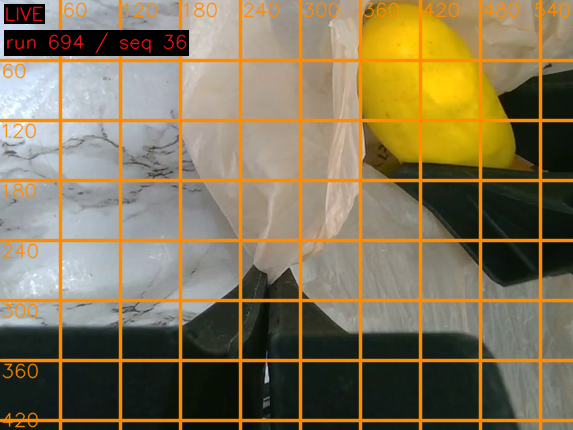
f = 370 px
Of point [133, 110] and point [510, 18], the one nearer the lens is point [510, 18].
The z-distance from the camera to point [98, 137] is 215 millimetres.
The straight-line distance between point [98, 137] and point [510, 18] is 228 millimetres.
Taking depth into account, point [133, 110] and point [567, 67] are 236 millimetres apart.
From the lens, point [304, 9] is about 213 millimetres away.
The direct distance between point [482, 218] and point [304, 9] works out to 150 millimetres.
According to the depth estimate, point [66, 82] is 204 millimetres from the camera.
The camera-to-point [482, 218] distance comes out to 177 millimetres.
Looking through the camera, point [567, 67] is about 186 millimetres away.
